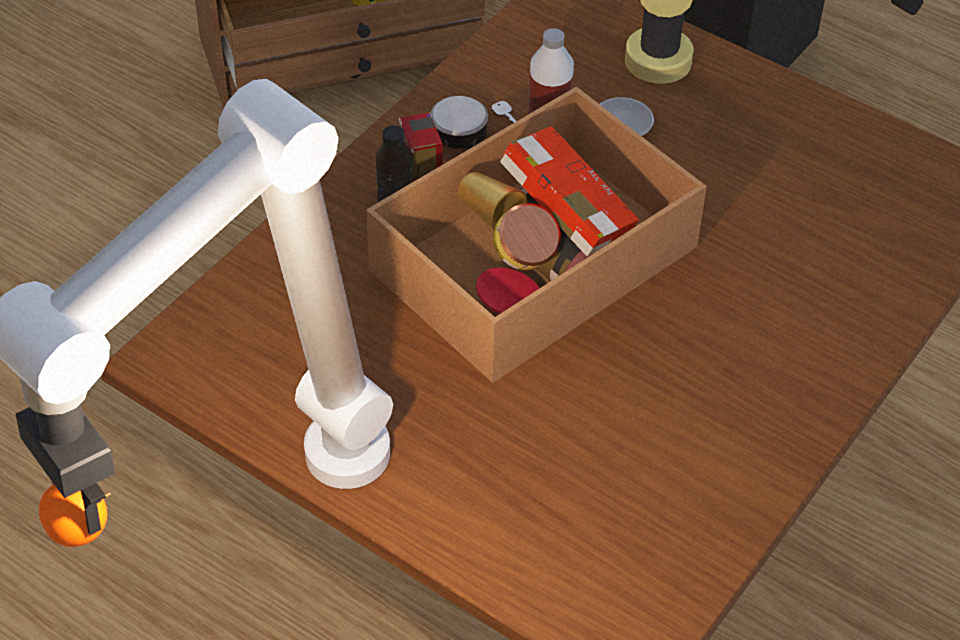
The distance from the box at (x=422, y=143) to the coaster at (x=503, y=288) is 0.26 meters.
The spot at pixel (x=349, y=395) appears at a camera distance of 2.11 meters.
The real-world distance between the key at (x=503, y=110) and the spot at pixel (x=448, y=314) is approximately 0.46 meters.
The estimated depth of the coaster at (x=503, y=288) from the camera is 2.39 meters.
